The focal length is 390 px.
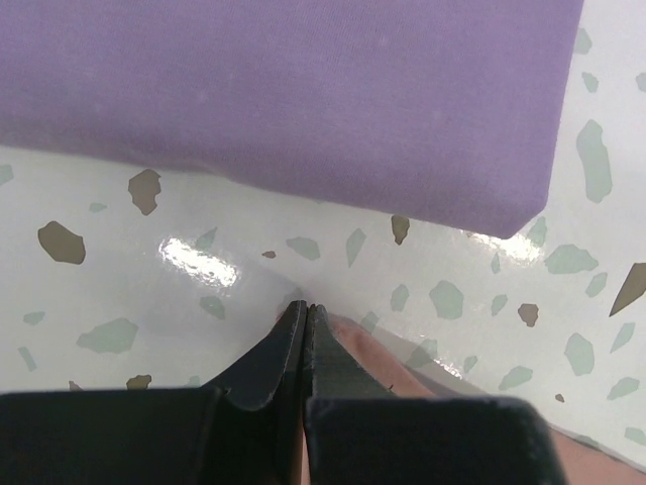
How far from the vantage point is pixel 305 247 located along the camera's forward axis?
0.155m

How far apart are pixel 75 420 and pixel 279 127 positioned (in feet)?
0.325

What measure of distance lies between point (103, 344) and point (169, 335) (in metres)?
0.027

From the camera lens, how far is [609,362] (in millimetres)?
171

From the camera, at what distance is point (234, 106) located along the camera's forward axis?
0.116 meters

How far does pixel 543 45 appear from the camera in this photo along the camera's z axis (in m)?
0.123

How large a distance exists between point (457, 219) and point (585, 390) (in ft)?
0.346

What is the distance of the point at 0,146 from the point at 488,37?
173 mm

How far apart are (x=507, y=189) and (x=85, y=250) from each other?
15.6 cm

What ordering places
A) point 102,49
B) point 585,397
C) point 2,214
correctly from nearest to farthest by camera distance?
point 102,49, point 2,214, point 585,397

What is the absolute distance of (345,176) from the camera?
125 mm

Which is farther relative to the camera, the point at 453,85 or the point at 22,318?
the point at 22,318

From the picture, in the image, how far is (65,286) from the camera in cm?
15.3

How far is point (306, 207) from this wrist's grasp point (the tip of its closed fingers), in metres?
0.039

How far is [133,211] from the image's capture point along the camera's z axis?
14.9cm

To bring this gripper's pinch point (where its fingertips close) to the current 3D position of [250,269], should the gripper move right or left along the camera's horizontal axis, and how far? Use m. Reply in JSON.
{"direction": "left", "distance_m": 0.023}

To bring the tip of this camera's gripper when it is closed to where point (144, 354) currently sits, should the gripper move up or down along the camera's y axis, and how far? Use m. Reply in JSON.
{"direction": "down", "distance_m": 0.020}

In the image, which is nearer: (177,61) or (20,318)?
(177,61)

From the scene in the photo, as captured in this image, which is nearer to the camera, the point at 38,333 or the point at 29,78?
the point at 29,78

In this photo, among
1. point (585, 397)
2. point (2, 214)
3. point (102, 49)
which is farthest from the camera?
point (585, 397)

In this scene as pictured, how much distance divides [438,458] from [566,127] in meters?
0.159

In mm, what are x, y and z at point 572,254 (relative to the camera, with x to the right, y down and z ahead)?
(100, 3, 161)

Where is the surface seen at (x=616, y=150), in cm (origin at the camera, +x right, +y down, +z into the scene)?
(11.3, -3.8, 15.3)

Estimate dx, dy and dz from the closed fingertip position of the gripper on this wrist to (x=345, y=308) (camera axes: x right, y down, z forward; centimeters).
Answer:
(1.5, 0.1, 1.2)

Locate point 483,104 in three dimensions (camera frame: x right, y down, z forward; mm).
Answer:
(48, -44, 122)

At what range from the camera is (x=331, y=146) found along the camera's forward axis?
120mm

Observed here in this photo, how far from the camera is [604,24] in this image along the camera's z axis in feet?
0.472
